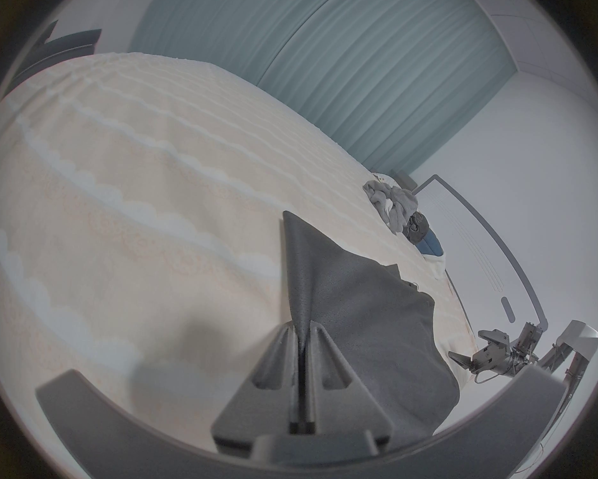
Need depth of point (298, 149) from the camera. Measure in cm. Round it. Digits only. 35
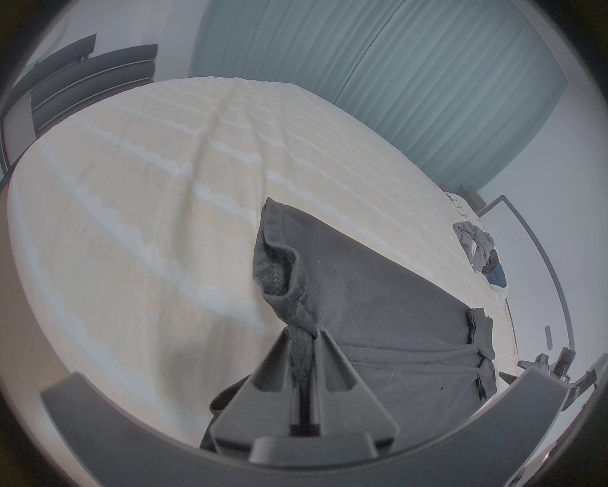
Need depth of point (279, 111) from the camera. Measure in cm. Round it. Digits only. 34
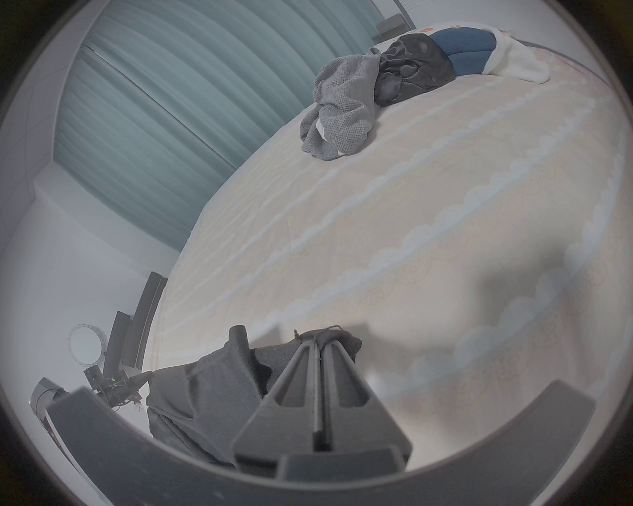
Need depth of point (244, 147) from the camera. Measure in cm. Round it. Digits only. 124
